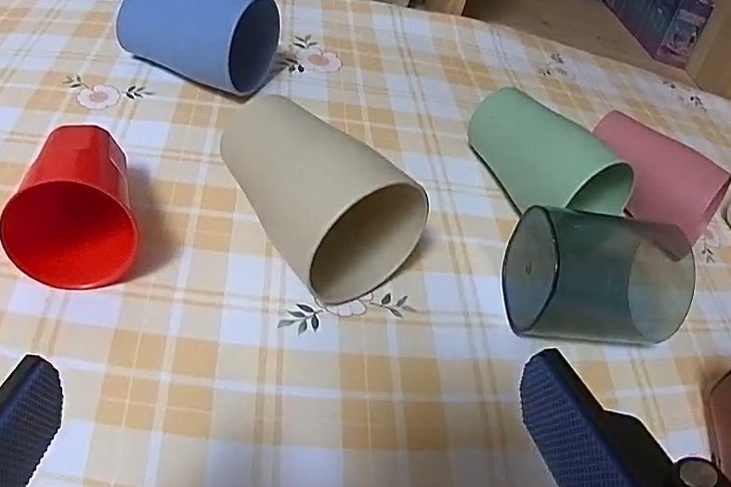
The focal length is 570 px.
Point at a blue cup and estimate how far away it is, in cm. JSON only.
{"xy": [216, 38], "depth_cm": 35.0}
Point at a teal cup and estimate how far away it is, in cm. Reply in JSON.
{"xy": [541, 156], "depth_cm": 31.1}
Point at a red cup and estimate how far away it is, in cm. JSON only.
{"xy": [67, 226], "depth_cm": 27.5}
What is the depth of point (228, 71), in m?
0.388
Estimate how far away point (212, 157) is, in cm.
34.7
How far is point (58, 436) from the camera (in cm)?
20.7
